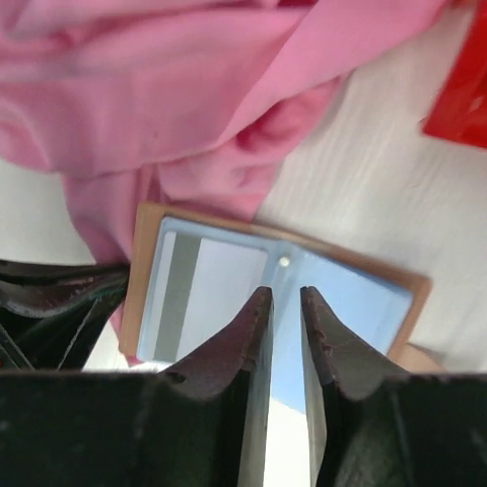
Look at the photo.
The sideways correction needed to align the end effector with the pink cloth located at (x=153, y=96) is 6.0 cm to the left.
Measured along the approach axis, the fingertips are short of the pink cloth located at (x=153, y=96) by 9.6 cm.
